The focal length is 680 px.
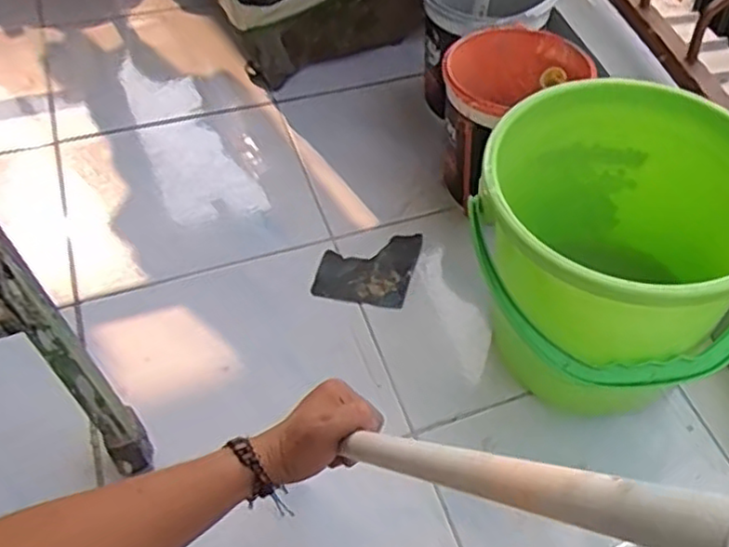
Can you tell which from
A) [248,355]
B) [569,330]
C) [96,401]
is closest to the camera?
[569,330]

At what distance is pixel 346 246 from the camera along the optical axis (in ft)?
2.941

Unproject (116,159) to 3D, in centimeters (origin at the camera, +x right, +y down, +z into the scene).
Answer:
(-33.0, -15.2, 104.4)

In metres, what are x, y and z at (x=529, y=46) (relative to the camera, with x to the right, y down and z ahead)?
(0.215, -0.288, 0.870)

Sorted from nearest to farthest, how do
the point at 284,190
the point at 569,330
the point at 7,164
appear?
the point at 569,330 < the point at 284,190 < the point at 7,164

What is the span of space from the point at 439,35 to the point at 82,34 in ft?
2.151

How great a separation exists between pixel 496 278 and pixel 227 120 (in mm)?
600

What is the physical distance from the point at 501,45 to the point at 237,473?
62.6 cm

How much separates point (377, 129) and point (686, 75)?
471mm

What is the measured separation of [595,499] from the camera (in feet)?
0.757

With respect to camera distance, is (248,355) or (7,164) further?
(7,164)

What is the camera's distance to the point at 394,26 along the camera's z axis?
1151mm

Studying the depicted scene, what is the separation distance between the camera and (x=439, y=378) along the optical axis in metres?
0.852

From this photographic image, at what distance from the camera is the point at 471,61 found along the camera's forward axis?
0.863 meters

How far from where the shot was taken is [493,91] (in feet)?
2.894

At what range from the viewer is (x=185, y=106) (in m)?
1.115

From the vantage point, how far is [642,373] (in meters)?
0.581

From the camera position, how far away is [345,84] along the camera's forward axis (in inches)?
45.15

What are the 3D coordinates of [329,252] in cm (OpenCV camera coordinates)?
(-3.7, -2.3, 88.4)

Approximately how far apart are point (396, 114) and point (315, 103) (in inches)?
4.94

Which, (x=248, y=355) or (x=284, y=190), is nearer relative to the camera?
(x=248, y=355)

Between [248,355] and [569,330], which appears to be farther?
[248,355]

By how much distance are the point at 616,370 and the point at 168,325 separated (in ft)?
1.684
